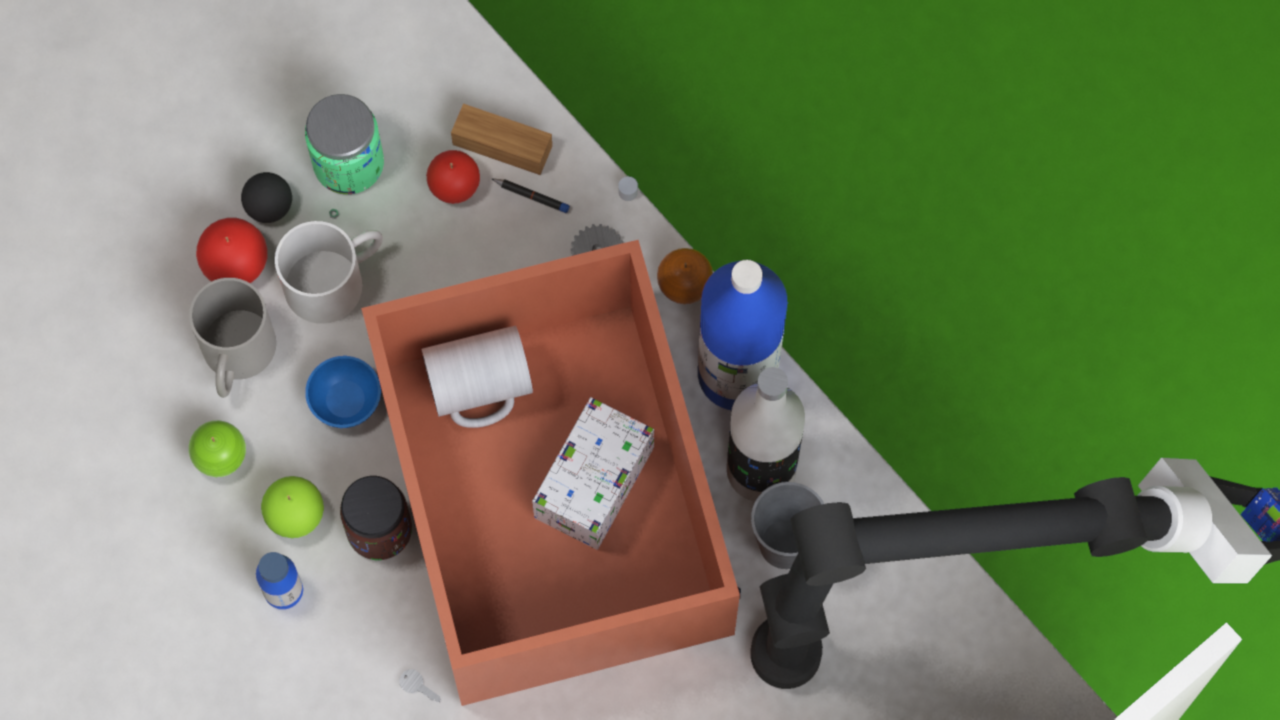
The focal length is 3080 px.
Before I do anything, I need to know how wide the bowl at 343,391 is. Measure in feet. 0.3
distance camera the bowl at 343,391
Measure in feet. 11.0
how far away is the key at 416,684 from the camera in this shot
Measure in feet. 10.7
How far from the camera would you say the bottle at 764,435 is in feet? 10.3
